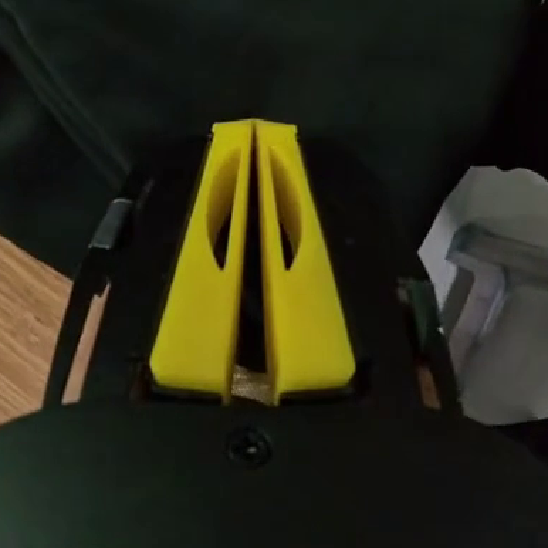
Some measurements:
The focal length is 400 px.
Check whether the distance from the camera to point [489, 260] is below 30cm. No.
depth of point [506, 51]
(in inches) Approximately 7.0in.
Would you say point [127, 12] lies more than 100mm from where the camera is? Yes.
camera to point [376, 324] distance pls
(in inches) Approximately 3.1in.
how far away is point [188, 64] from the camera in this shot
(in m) Approximately 0.168m.
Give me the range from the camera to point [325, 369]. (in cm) Approximately 7.3cm.
